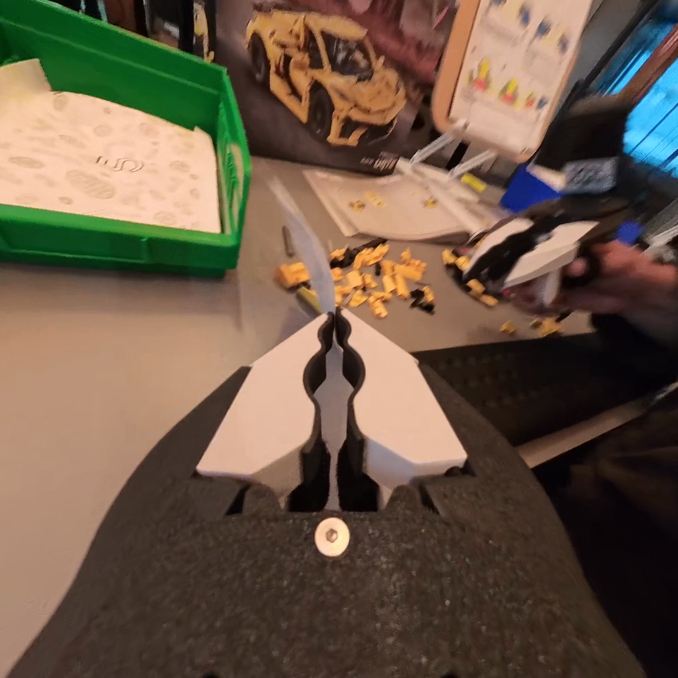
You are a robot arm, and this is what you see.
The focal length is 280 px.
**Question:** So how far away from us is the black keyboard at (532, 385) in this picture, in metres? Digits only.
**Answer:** 0.28

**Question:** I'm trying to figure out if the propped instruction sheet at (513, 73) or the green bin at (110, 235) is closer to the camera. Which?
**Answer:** green bin

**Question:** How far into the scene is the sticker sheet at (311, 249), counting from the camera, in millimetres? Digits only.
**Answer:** 133

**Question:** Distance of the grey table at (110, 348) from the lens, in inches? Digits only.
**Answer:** 8

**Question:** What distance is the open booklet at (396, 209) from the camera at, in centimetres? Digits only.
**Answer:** 51

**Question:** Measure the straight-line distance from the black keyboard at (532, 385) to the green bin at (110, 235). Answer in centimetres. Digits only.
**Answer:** 38

